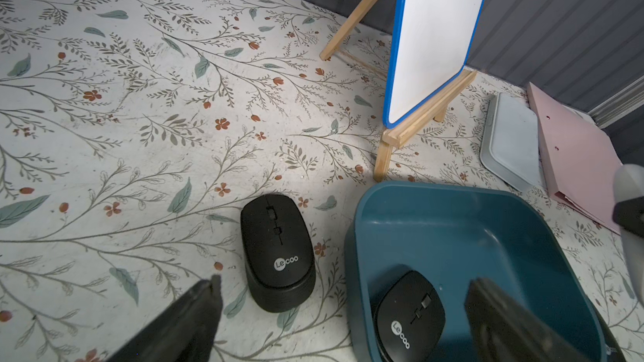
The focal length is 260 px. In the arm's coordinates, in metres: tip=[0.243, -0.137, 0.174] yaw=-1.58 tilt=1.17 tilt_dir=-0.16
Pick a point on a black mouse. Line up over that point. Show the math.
Black mouse: at (279, 256)
Spot straight below the gripper: (273, 335)
Error right in the picture ≈ -0.007 m (measured parallel to the ground, though from here the point appears right of the landing spot)
Error up in the picture ≈ 0.050 m
Picture right, in the arm's axes = (cos(yaw), sin(yaw)) = (cos(-1.58), sin(-1.58)) = (-0.009, -1.000)
Picture up, in the arm's axes = (-sin(yaw), cos(yaw)) = (1.000, -0.009)
Move = error right * picture right + error up * picture up = -0.007 * (-0.009, -1.000) + 0.050 * (1.000, -0.009) = (0.050, 0.007) m
Goal = tip + move = (0.243, -0.137) + (0.050, 0.007) = (0.293, -0.130) m
Distance to move = sqrt(0.050^2 + 0.007^2) = 0.050 m
Lined up already (within 0.02 m)? 0.050 >= 0.02, so no
